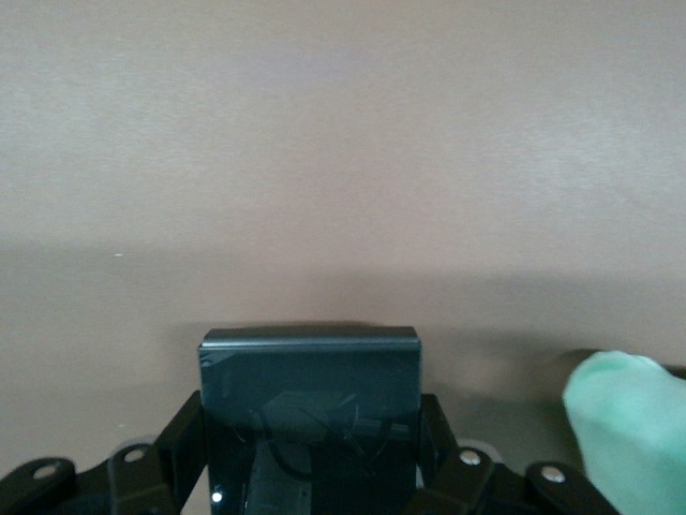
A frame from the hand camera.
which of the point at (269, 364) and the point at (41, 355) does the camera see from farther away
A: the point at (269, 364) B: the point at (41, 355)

B: the point at (41, 355)

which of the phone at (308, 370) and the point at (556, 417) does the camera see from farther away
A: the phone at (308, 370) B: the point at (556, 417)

B: the point at (556, 417)

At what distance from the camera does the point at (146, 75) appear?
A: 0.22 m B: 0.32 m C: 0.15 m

C: 0.15 m

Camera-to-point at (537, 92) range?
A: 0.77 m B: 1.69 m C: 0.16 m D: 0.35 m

C: 0.16 m

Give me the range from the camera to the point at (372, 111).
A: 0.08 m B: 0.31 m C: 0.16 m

C: 0.16 m

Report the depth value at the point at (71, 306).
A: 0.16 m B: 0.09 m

A: 0.16 m

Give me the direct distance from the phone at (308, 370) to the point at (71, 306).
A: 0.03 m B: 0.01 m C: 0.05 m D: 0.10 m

D: 0.10 m

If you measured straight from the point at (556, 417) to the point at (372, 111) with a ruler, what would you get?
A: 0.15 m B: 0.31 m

A: 0.15 m

